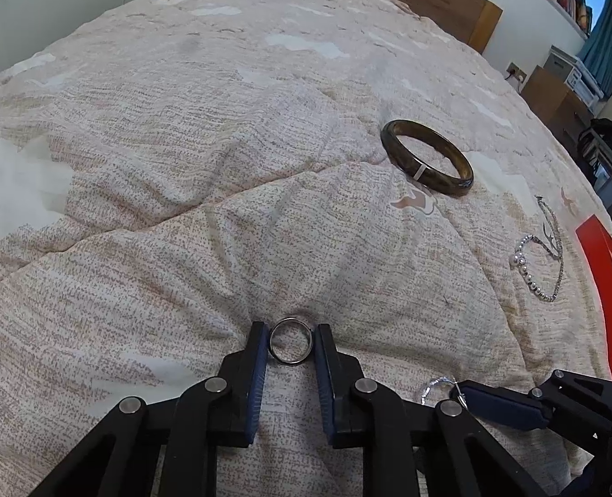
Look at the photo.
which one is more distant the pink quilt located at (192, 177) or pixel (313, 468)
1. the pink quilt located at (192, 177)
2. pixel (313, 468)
1
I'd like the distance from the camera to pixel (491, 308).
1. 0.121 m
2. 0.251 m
1
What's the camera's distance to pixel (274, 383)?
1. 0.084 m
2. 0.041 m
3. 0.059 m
1
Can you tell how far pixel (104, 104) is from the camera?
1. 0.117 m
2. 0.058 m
1
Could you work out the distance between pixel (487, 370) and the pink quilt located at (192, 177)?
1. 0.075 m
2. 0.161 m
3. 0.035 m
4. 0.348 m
2
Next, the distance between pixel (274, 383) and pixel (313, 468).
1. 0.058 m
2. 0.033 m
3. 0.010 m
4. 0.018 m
2
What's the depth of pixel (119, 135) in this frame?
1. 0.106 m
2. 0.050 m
1
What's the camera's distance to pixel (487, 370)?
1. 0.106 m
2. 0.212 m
1
